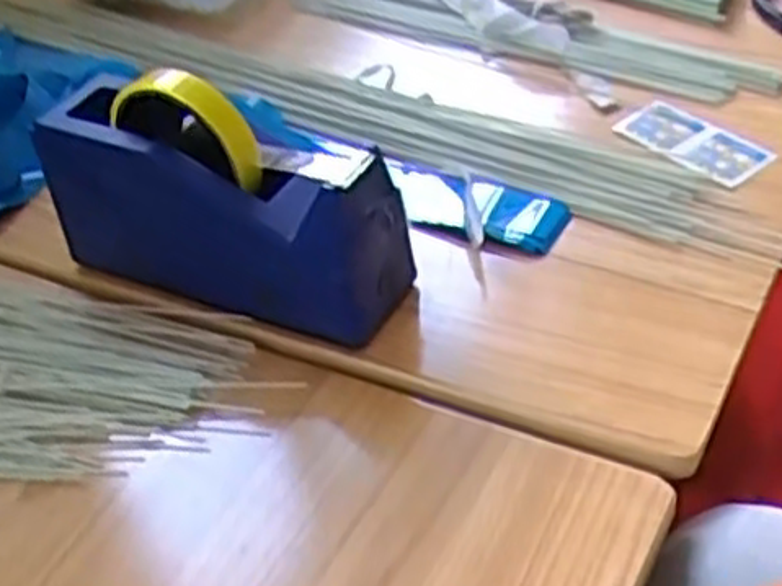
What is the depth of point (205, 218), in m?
0.556
